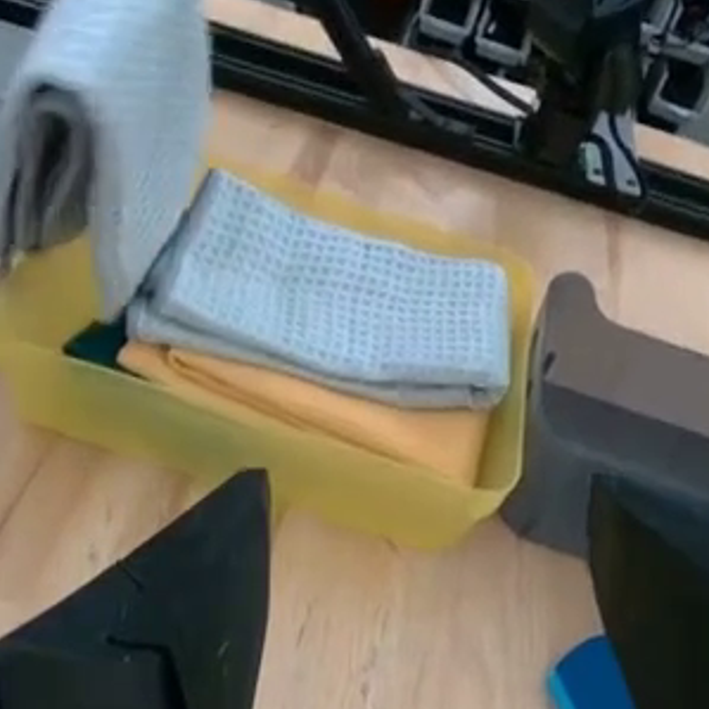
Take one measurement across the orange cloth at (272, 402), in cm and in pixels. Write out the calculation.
Physical size ≈ 17.8 cm
Endpoints: (130, 371), (480, 448)
Apparent size = √((480 − 130)² + (448 − 371)²) = 358 px
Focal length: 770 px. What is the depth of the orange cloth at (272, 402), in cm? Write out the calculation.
Distance = focal length × physical size / apparent size = 770 × 17.8 / 358 = 38.3 cm
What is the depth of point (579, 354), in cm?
46.9
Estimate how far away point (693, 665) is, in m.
0.079
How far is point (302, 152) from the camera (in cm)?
59.7
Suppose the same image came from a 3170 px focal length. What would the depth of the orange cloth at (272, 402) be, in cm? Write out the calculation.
Distance = focal length × physical size / apparent size = 3170 × 17.8 / 358 = 157.6 cm
